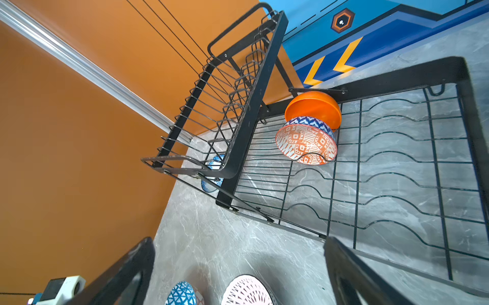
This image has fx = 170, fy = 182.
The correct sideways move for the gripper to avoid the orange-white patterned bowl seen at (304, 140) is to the left.
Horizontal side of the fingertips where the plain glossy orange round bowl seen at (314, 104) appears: right
